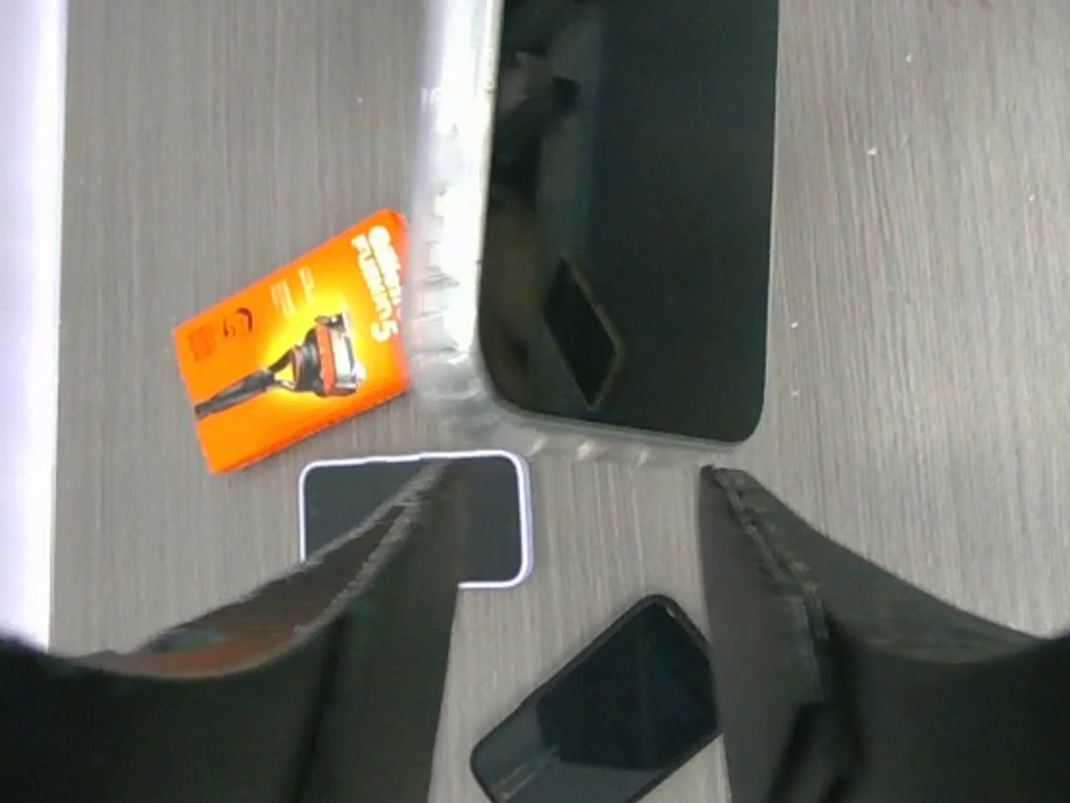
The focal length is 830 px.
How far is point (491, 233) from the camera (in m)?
0.095
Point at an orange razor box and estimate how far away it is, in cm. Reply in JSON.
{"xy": [289, 353], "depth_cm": 50.5}
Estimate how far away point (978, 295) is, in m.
0.396
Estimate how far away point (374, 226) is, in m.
0.489
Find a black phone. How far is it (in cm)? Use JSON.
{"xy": [612, 725], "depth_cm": 43.1}
